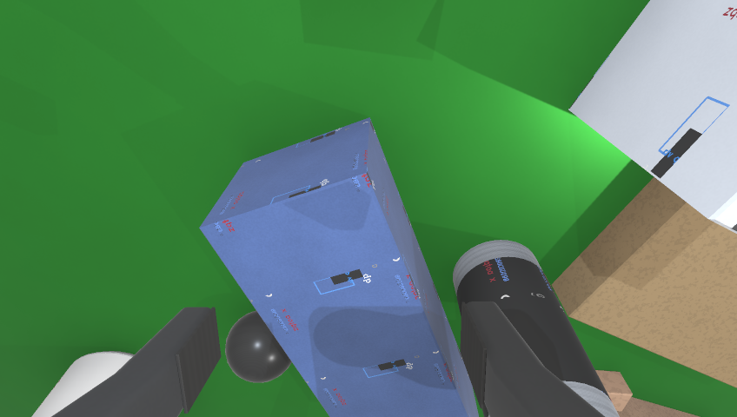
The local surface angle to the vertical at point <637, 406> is 0 deg.
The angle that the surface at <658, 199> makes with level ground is 90 deg.
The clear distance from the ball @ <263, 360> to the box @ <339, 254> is 18 mm.
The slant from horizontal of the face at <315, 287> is 0 deg.
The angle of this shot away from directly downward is 31 deg.
